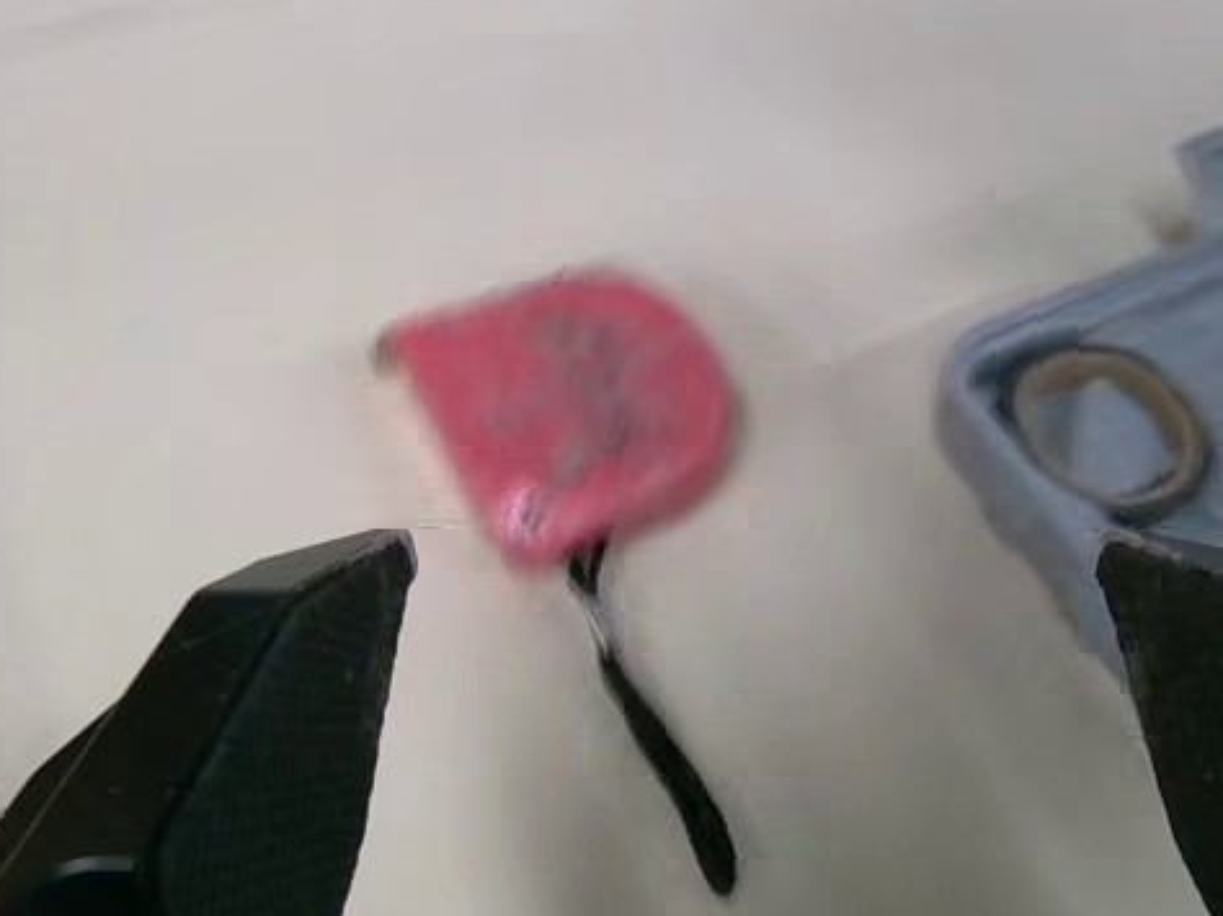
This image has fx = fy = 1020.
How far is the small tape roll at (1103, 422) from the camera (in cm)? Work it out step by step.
Physical size ≈ 4.2 cm
Opposite edges: (1038, 357), (1182, 501)
Size in pixels = sqrt((1182 - 1038)^2 + (501 - 357)^2) = 204 px
Depth = focal length * physical size / size in pixels = 1020 * 4.2 / 204 = 21.0 cm
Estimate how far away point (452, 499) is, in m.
0.196
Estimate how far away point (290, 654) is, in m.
0.072
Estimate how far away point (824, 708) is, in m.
0.179
